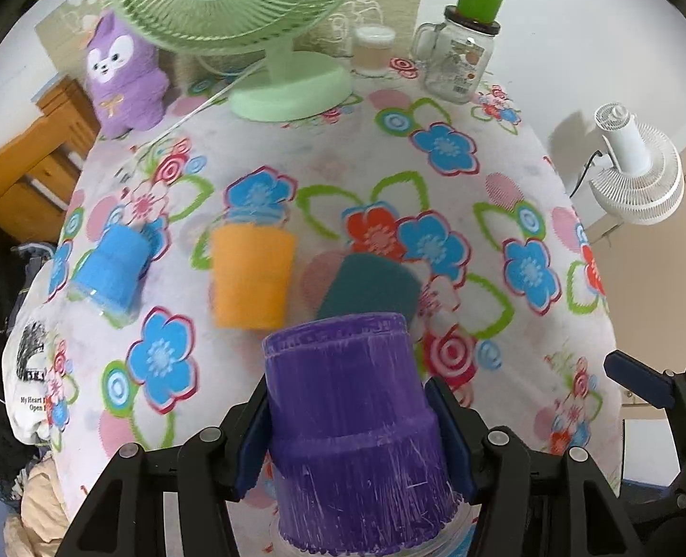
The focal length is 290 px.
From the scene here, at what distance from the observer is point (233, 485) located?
0.058m

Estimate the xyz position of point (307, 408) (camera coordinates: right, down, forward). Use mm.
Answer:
(-10, 36, 76)

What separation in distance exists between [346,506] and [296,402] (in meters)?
0.034

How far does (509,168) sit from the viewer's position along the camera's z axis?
1.012 feet

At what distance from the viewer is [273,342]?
0.087 meters

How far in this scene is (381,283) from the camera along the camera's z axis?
0.648 feet

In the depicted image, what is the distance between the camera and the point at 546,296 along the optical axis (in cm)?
25.3

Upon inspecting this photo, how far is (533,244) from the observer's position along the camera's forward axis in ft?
0.894

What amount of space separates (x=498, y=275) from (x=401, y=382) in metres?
0.226

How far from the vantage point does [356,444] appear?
0.069 m

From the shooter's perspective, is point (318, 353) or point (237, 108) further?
point (237, 108)

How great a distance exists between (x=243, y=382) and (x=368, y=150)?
267 millimetres

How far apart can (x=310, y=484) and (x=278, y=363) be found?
0.124 ft

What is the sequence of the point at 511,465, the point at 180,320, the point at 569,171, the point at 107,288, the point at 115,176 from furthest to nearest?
the point at 569,171 → the point at 115,176 → the point at 180,320 → the point at 107,288 → the point at 511,465

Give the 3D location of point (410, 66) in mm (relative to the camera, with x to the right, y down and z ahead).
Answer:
(106, -353, 380)

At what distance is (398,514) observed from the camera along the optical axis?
6.0cm

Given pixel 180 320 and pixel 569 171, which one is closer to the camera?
pixel 180 320

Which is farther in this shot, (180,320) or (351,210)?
(351,210)

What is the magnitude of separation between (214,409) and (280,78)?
391 mm

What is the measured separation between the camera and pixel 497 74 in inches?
16.35

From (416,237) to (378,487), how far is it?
0.234 metres

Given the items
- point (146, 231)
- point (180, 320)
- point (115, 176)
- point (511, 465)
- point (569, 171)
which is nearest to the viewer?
point (511, 465)

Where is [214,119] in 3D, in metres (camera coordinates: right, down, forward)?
(-0.174, -0.218, 0.327)
